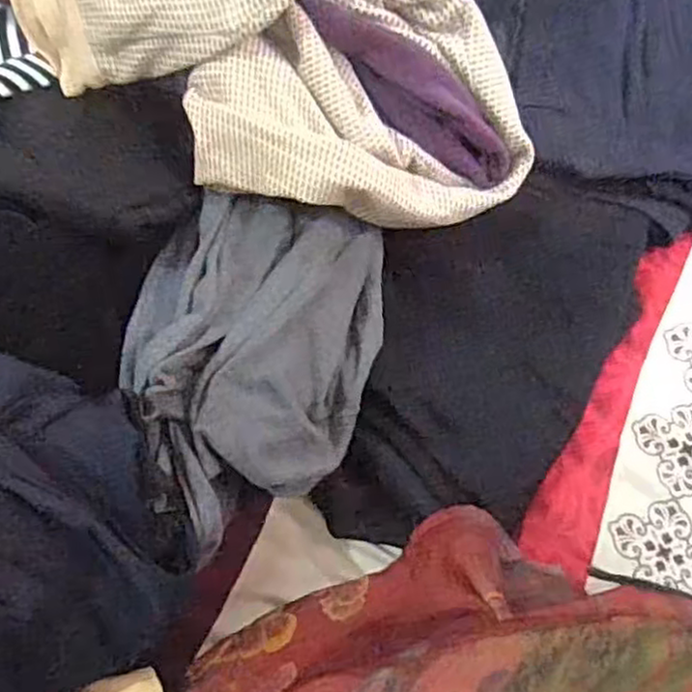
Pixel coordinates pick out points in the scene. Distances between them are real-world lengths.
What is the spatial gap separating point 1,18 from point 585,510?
1.891 feet

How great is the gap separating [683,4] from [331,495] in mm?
515

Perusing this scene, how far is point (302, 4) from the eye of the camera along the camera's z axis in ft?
1.537

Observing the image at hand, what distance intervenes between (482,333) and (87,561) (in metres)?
0.321

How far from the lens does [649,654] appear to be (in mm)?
224

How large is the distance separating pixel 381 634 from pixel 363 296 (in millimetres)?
229

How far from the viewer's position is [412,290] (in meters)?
0.552

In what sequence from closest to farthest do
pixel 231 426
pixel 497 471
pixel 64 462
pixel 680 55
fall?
pixel 64 462, pixel 231 426, pixel 497 471, pixel 680 55

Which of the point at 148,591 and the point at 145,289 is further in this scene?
the point at 145,289

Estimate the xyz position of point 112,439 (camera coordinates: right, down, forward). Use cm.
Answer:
(-13.9, 5.5, 43.3)

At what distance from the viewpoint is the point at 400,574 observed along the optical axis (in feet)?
1.558

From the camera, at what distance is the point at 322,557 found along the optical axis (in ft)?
1.857

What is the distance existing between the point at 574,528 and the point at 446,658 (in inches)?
13.76

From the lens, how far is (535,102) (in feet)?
2.055

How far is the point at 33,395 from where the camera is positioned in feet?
1.377

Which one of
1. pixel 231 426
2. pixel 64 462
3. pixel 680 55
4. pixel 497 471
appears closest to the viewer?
pixel 64 462

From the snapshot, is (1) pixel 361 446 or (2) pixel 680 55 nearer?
(1) pixel 361 446

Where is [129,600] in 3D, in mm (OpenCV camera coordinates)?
(-131, 154, 441)

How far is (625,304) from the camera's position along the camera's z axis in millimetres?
584

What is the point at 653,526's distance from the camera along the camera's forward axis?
0.555 meters

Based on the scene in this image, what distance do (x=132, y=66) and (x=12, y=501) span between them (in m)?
0.304

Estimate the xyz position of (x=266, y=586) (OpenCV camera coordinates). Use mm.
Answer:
(-61, 185, 558)

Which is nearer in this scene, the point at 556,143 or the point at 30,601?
the point at 30,601
